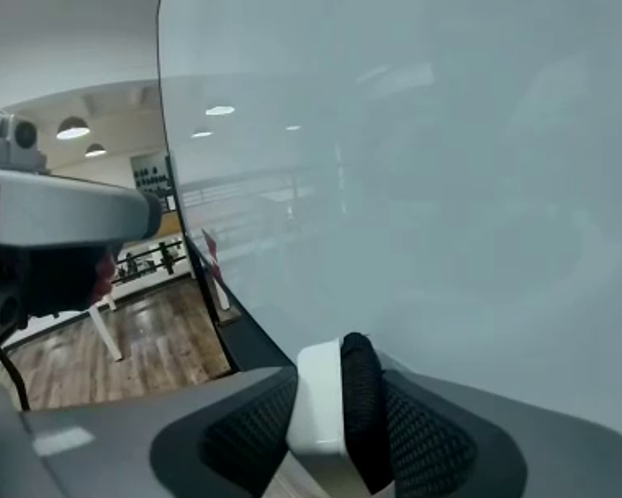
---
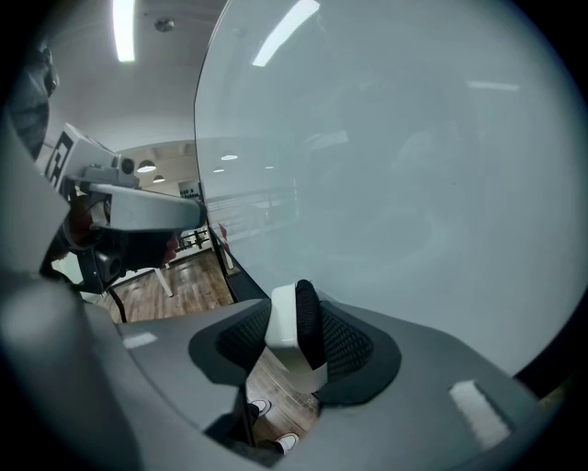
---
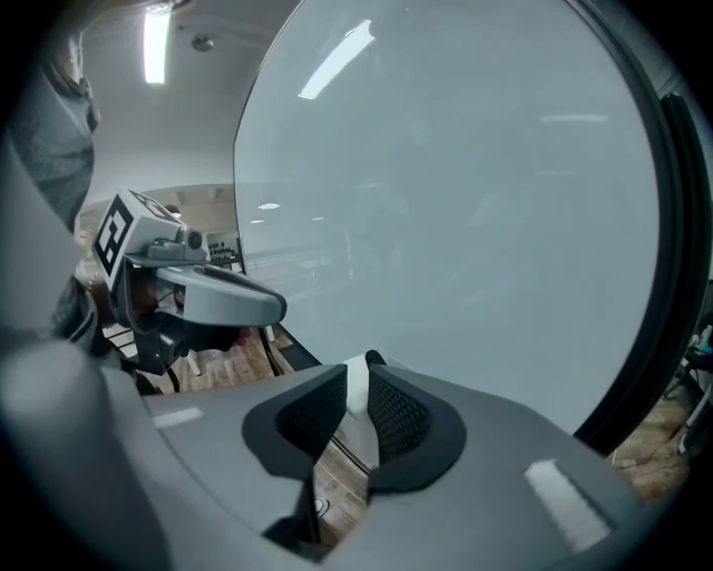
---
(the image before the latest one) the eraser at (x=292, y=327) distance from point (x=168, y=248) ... 14.6 centimetres
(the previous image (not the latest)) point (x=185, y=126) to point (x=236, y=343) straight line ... 365.2 centimetres
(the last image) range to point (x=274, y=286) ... 43.5 centimetres
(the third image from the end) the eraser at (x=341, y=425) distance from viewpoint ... 8.2 centimetres
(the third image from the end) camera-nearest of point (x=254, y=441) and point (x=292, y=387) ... point (x=254, y=441)
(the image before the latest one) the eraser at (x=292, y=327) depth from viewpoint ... 9.2 centimetres
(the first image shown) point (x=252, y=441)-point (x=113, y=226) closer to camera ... point (x=252, y=441)
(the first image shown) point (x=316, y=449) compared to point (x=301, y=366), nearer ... point (x=316, y=449)
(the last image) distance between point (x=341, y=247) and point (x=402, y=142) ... 11.6 centimetres
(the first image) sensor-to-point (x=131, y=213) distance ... 10.5 centimetres
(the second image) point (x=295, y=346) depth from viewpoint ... 8.3 centimetres
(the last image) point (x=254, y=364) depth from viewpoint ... 156.8 centimetres
